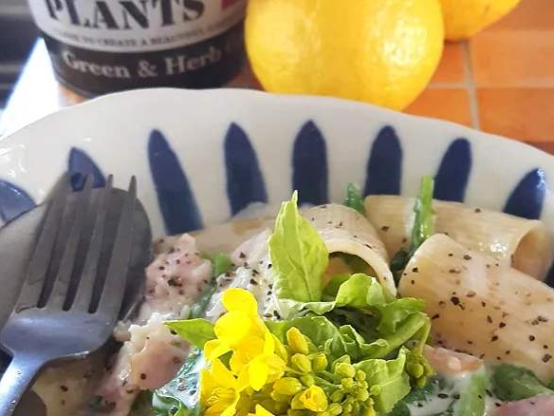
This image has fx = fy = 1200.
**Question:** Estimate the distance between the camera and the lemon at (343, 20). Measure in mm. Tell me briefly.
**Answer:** 345 mm.

